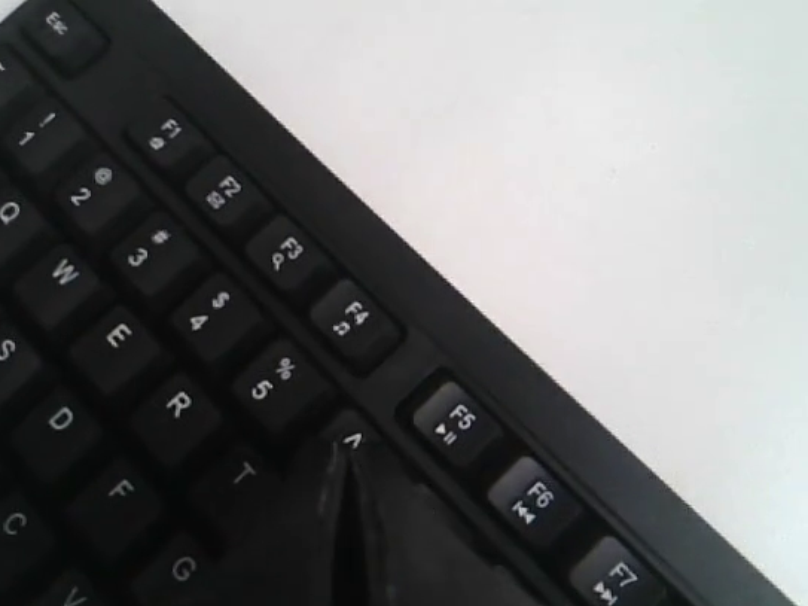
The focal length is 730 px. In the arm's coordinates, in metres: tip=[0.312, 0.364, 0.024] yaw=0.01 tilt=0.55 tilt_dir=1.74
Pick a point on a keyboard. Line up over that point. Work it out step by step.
Keyboard: at (127, 297)
Going straight down, the gripper lands at: (351, 528)
Gap right in the image ≈ -0.047 m
Gap up in the image ≈ 0.044 m
Image right, in the arm's axes = (cos(yaw), sin(yaw)) = (cos(0.01), sin(0.01)) = (1.000, 0.010)
Image up, in the arm's axes = (-sin(yaw), cos(yaw)) = (-0.010, 1.000)
Move = gap right × image right + gap up × image up = -0.047 × (1.000, 0.010) + 0.044 × (-0.010, 1.000) = (-0.047, 0.044) m
New position = tip + move = (0.312, 0.364) + (-0.047, 0.044) = (0.265, 0.408) m
Distance to move = √((-0.047)² + 0.044²) = 0.064 m
Already lined up (within 0.02 m)? 0.064 ≥ 0.02, so no
